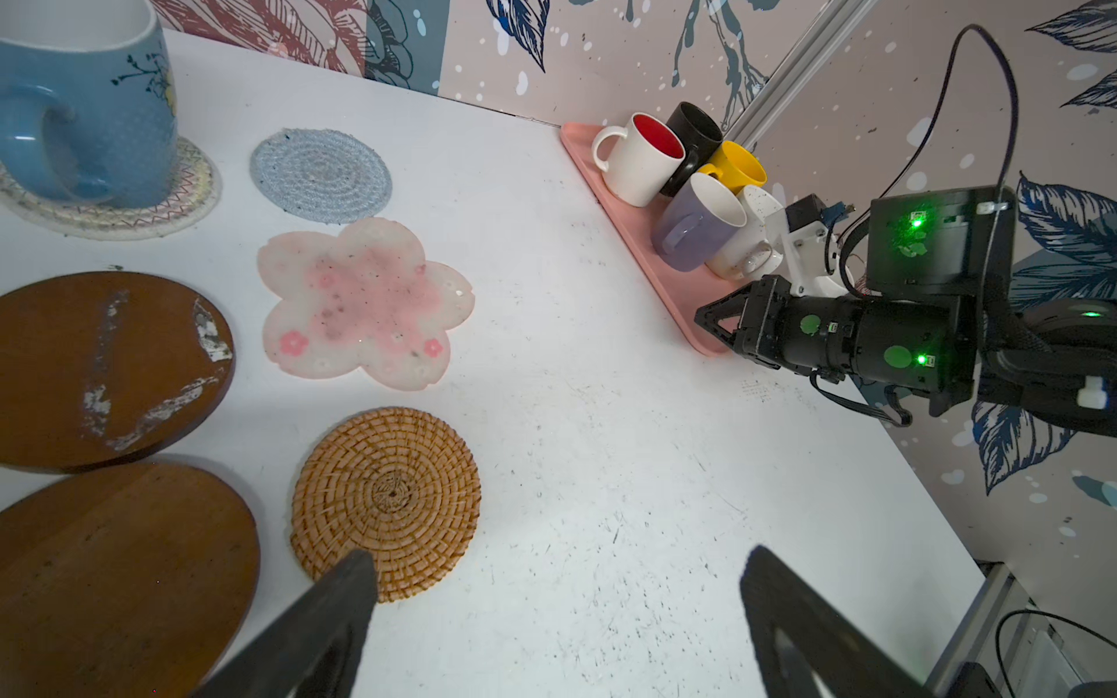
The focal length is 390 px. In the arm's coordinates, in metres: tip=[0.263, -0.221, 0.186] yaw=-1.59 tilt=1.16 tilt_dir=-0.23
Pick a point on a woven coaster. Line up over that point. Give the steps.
Woven coaster: at (390, 483)
Going straight down, the gripper lands at: (417, 620)
Gap right in the image ≈ -0.031 m
Gap up in the image ≈ 0.065 m
Image right, in the arm's axes = (cos(yaw), sin(yaw)) = (cos(-1.59), sin(-1.59)) = (-0.019, -1.000)
Image up, in the arm's axes = (-sin(yaw), cos(yaw)) = (1.000, -0.019)
Move = gap right × image right + gap up × image up = -0.031 × (-0.019, -1.000) + 0.065 × (1.000, -0.019) = (0.066, 0.030) m
Target = tip + move = (0.263, -0.221) + (0.066, 0.030) = (0.329, -0.191) m
Distance to move = √(0.066² + 0.030²) = 0.072 m
Lined up to begin with (within 0.02 m)? 0.072 ≥ 0.02, so no
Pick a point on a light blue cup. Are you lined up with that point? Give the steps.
Light blue cup: at (91, 141)
Going straight down, the gripper lands at: (417, 620)
Gap right in the image ≈ -0.220 m
Gap up in the image ≈ 0.189 m
Image right, in the arm's axes = (cos(yaw), sin(yaw)) = (cos(-1.59), sin(-1.59)) = (-0.019, -1.000)
Image up, in the arm's axes = (-sin(yaw), cos(yaw)) = (1.000, -0.019)
Move = gap right × image right + gap up × image up = -0.220 × (-0.019, -1.000) + 0.189 × (1.000, -0.019) = (0.193, 0.216) m
Target = tip + move = (0.263, -0.221) + (0.193, 0.216) = (0.456, -0.005) m
Distance to move = √(0.193² + 0.216²) = 0.290 m
Lined up (within 0.02 m)? 0.290 ≥ 0.02, so no
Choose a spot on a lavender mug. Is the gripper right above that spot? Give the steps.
Lavender mug: at (704, 216)
Going straight down, the gripper lands at: (417, 620)
Gap right in the image ≈ 0.233 m
Gap up in the image ≈ 0.363 m
Image right, in the arm's axes = (cos(yaw), sin(yaw)) = (cos(-1.59), sin(-1.59)) = (-0.019, -1.000)
Image up, in the arm's axes = (-sin(yaw), cos(yaw)) = (1.000, -0.019)
Move = gap right × image right + gap up × image up = 0.233 × (-0.019, -1.000) + 0.363 × (1.000, -0.019) = (0.359, -0.240) m
Target = tip + move = (0.263, -0.221) + (0.359, -0.240) = (0.622, -0.461) m
Distance to move = √(0.359² + (-0.240)²) = 0.432 m
Lined up (within 0.02 m)? 0.432 ≥ 0.02, so no
